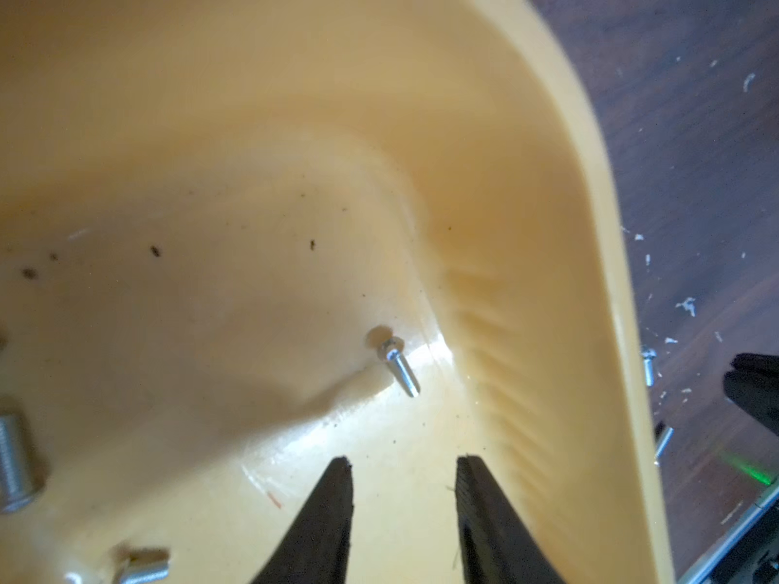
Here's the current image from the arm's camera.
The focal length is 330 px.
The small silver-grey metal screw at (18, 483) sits 3.9 inches from the gripper's fingertips.
